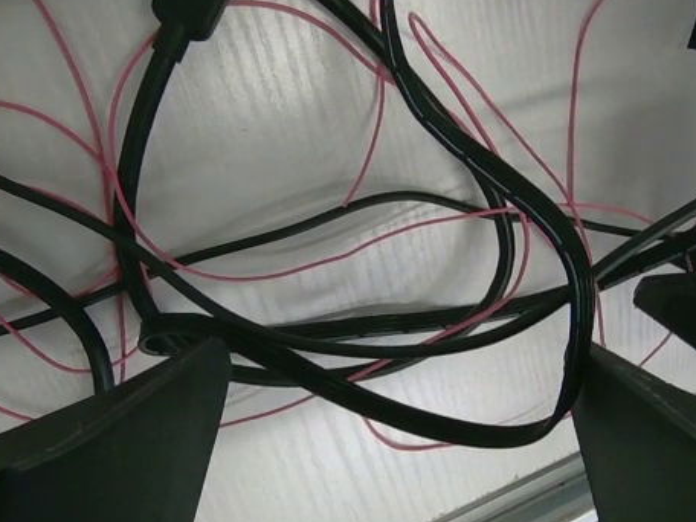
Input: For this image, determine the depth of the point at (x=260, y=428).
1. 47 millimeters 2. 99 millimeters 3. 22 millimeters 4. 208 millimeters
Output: 4. 208 millimeters
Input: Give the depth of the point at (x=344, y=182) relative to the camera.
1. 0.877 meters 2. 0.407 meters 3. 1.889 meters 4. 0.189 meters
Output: 4. 0.189 meters
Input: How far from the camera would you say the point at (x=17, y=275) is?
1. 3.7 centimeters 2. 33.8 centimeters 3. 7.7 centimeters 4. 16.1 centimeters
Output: 4. 16.1 centimeters
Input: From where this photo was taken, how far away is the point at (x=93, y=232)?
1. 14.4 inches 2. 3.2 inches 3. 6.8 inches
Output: 3. 6.8 inches
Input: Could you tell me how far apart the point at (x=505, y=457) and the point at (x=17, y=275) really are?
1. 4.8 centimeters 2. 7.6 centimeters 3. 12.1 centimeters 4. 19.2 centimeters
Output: 4. 19.2 centimeters
